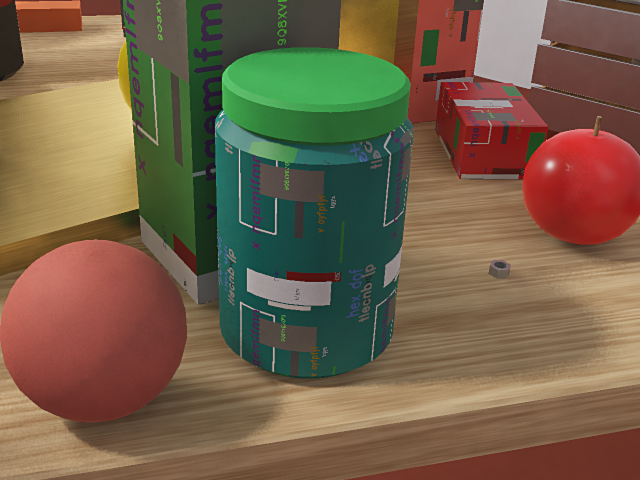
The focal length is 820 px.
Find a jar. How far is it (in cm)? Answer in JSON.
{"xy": [311, 207], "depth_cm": 28.9}
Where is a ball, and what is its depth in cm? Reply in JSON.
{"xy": [93, 331], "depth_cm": 27.0}
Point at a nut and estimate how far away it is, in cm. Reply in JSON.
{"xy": [499, 269], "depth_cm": 40.7}
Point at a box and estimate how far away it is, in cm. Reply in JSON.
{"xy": [488, 129], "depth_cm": 49.3}
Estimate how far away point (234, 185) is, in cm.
29.9
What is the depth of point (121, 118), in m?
0.53
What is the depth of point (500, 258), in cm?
42.6
